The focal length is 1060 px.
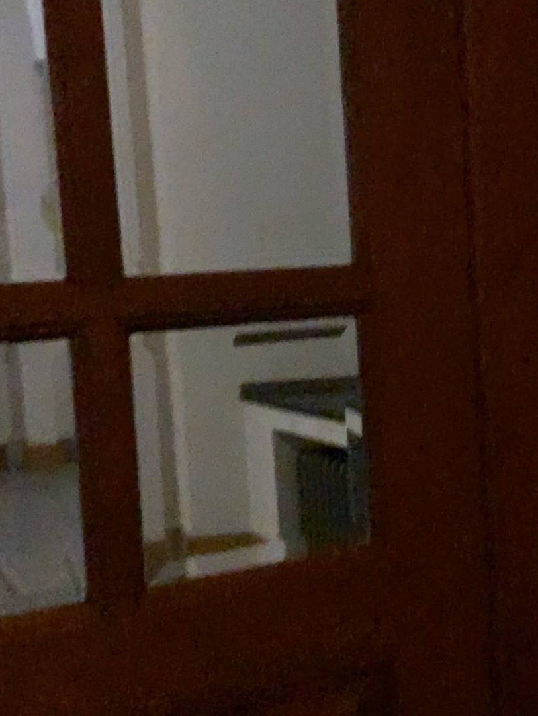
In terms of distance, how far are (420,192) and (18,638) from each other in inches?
29.1

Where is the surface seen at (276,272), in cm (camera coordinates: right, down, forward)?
(1, -11, 129)

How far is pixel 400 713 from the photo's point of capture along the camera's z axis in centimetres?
141

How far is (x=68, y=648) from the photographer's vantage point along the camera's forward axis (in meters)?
1.23

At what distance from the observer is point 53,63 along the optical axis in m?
1.18

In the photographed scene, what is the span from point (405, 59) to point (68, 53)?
0.45 metres

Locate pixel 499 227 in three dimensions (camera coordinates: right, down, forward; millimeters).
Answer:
(315, -178, 1417)

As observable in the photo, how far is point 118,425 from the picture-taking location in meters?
1.26

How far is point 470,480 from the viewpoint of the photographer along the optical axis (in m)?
1.42

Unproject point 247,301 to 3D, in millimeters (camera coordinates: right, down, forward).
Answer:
(-25, -66, 1248)

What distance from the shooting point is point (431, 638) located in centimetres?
142

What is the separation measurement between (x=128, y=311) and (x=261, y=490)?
12.2ft

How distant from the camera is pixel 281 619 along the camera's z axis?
4.37 feet

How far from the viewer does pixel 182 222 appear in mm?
4983

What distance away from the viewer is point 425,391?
1.40 meters
